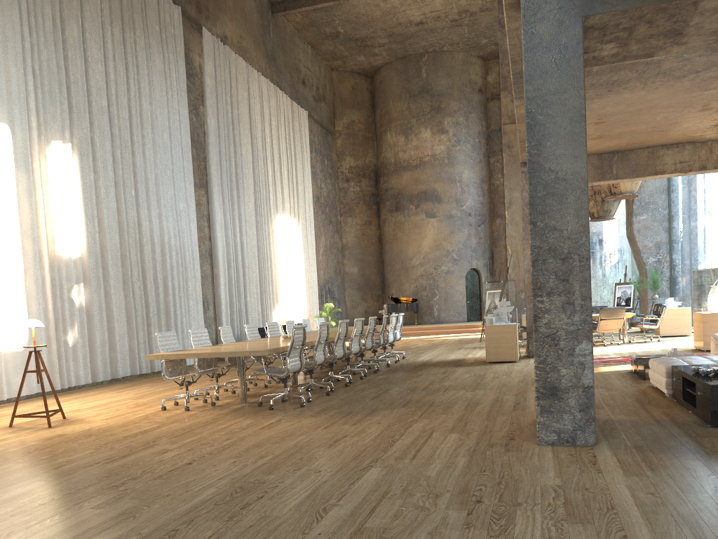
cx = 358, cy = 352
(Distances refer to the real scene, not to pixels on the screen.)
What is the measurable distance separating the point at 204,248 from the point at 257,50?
7800 millimetres

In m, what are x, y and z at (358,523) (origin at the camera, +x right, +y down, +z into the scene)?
(0.00, 0.94, 3.40)

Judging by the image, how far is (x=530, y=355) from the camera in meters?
12.4

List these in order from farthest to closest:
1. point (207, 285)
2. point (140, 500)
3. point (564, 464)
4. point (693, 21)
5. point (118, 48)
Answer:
point (207, 285) > point (118, 48) > point (693, 21) > point (564, 464) > point (140, 500)

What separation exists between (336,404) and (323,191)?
18965mm

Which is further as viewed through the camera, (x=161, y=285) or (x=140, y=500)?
(x=161, y=285)

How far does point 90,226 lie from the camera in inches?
458

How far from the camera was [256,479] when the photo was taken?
14.5 ft

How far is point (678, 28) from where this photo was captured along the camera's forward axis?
4921 millimetres

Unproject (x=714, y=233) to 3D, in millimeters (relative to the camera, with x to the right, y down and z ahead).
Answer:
(16389, -5512, 28437)

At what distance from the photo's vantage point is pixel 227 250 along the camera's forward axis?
661 inches

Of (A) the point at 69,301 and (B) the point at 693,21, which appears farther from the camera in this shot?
(A) the point at 69,301

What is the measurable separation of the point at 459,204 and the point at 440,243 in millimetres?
1803

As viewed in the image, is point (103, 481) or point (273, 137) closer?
point (103, 481)

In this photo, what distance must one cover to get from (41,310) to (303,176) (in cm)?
1382

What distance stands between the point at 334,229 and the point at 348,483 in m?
23.0

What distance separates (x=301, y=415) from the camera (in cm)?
705

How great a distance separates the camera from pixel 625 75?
7.59m

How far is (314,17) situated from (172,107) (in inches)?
397

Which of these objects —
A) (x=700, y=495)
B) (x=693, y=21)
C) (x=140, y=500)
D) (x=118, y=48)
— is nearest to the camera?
(x=700, y=495)

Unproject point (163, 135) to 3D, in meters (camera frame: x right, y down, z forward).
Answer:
(-4.46, -4.93, 14.01)

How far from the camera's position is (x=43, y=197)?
10.4 m

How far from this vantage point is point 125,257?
12526 millimetres
